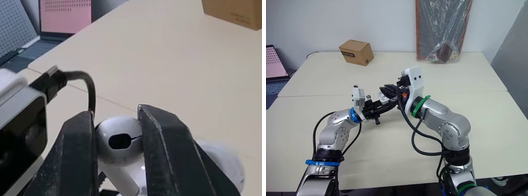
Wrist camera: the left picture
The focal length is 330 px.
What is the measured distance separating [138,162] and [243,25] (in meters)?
0.515

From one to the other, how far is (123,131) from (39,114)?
0.229 feet

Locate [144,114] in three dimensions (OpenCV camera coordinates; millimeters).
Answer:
(4, 5, 96)

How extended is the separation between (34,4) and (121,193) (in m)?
1.368

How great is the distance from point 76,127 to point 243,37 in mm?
499

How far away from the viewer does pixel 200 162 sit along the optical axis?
0.234 ft

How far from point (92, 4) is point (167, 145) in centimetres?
98.7

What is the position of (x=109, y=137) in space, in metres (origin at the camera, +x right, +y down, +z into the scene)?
(-0.007, 0.011, 0.095)

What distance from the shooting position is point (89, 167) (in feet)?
0.224

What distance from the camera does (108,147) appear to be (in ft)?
0.307

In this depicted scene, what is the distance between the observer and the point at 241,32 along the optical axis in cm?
54.7

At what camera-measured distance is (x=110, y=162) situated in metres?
0.096

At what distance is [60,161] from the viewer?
0.070 metres

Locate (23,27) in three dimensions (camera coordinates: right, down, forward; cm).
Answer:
(-48.0, -31.4, 140.7)

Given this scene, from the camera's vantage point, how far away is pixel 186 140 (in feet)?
0.255

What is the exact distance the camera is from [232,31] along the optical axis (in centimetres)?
55.8

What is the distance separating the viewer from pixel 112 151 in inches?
3.69
